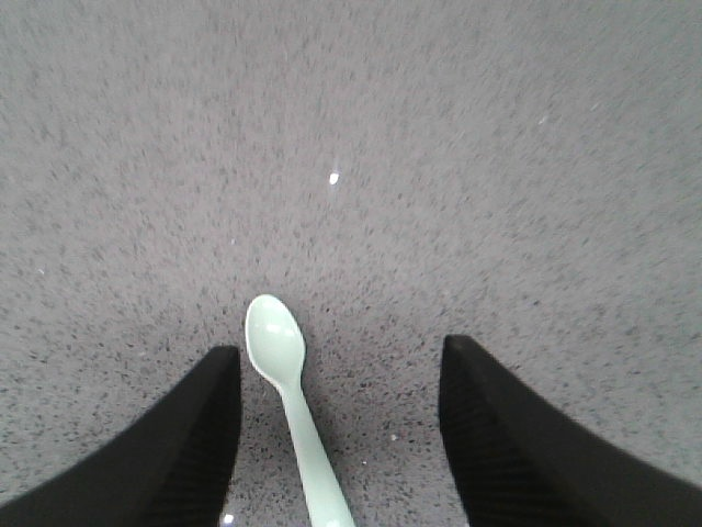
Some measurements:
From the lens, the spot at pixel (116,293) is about 0.335 m away.
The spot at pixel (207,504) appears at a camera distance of 0.093 m.
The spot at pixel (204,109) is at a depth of 0.399 m.
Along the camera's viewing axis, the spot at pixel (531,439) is 0.079 m out.
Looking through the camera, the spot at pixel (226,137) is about 0.390 m away.
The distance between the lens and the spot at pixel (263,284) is 0.346 m.
